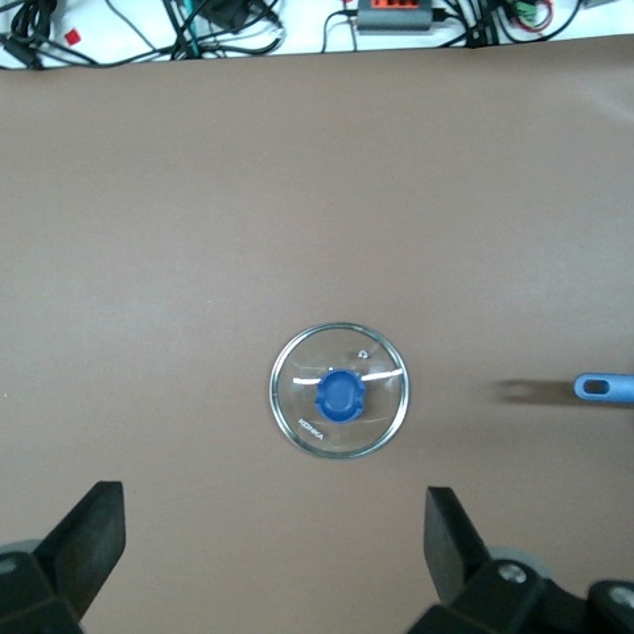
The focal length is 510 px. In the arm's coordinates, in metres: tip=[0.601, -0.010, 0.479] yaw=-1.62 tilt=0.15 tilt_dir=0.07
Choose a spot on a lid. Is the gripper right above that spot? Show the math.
Lid: pixel (340, 382)
Going straight down, the gripper lands at: (308, 395)
Error right in the image ≈ 0.038 m
Error up in the image ≈ 0.020 m
Image right, in the arm's axes = (cos(yaw), sin(yaw)) = (cos(-1.62), sin(-1.62)) = (-0.049, -0.999)
Image up, in the arm's axes = (-sin(yaw), cos(yaw)) = (0.999, -0.049)
Move = error right * image right + error up * image up = 0.038 * (-0.049, -0.999) + 0.020 * (0.999, -0.049) = (0.018, -0.039) m
New position = tip + move = (0.601, -0.010) + (0.018, -0.039) = (0.619, -0.049) m
Length of the move = sqrt(0.018^2 + (-0.039)^2) = 0.043 m
Lined up (within 0.02 m)? 0.043 >= 0.02, so no
